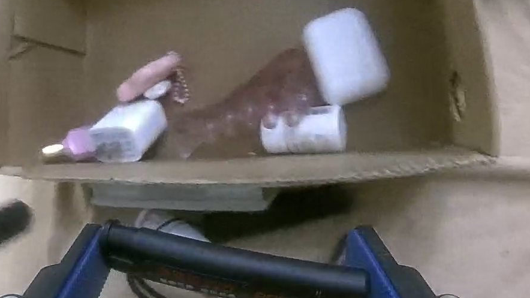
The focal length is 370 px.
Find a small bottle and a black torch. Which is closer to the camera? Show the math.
Small bottle: at (306, 129), depth ~ 20.5 cm
Black torch: at (233, 277), depth ~ 10.2 cm
Compare the depths: 10.2 < 20.5
Answer: black torch
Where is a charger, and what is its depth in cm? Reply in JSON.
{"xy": [131, 129], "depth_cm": 22.9}
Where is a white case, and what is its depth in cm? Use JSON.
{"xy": [345, 53], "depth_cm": 20.2}
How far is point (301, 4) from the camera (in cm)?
23.1
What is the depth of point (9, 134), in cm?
22.9
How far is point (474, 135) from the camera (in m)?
0.13
